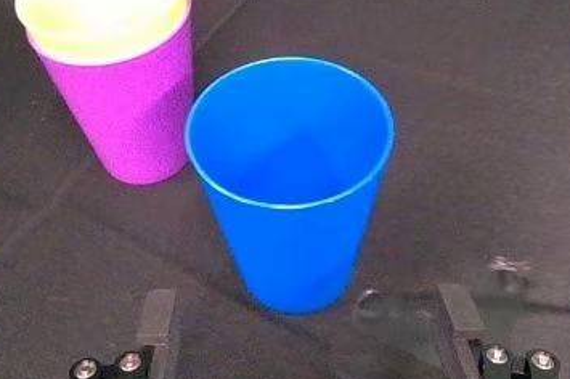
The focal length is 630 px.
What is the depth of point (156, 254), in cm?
26.0
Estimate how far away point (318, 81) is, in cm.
21.8
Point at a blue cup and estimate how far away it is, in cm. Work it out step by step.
Location: (289, 137)
Edges: (244, 278), (313, 57)
Apparent size = √((313 − 244)² + (278 − 57)²) = 232 px
Actual size ≈ 8.3 cm
Distance = focal length × actual size ÷ apparent size = 630 × 8.3 ÷ 232 = 22.5 cm
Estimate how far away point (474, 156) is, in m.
0.288
